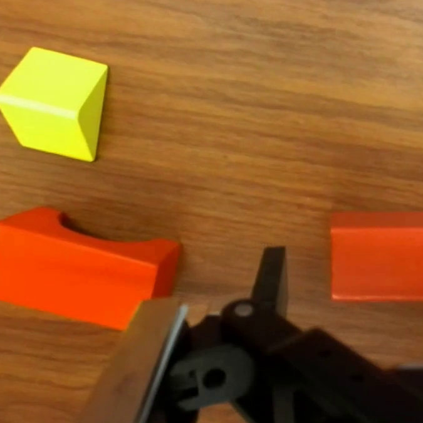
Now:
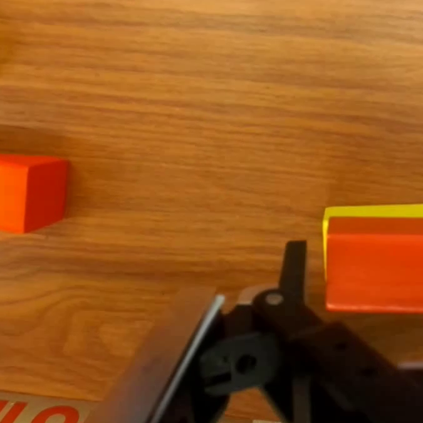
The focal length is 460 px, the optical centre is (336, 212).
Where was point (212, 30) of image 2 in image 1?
[356, 118]
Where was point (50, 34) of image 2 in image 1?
[177, 107]
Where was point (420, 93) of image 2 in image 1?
out of view
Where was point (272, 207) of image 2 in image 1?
[396, 303]
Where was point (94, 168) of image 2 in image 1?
[208, 251]
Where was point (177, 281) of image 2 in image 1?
hidden
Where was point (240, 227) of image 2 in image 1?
[359, 321]
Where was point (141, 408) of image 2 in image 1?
on the gripper
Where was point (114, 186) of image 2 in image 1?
[227, 271]
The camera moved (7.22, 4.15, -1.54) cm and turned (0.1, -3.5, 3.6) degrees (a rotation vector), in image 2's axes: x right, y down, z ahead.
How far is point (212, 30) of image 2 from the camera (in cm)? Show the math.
Match in image 1: (356, 118)
Lens distortion: small
Without the rotation = (356, 118) rotated by (-0.1, 3.5, -3.6) degrees = (378, 116)
Shift in x = 378 - 212 = 166 px
Pixels from centre = 378 - 336 = 42 px
Depth = (focal length × move right - pixels from centre × move ahead) / shift = (460 × 7.22 - 42 × (-1.54)) / 166 = (3321.2 - (-64.68)) / 166 = 3385.88 / 166 = 20.4 cm
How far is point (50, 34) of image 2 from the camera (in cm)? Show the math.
Match in image 1: (177, 107)
Lens distortion: small
Without the rotation = (177, 107) rotated by (-0.1, 3.5, -3.6) degrees = (202, 119)
Shift in x = 202 - 50 = 152 px
Pixels from centre = 202 - 336 = -134 px
Depth = (focal length × move right - pixels from centre × move ahead) / shift = (460 × 7.22 - (-134) × (-1.54)) / 152 = (3321.2 - 206.36) / 152 = 3114.84 / 152 = 20.5 cm
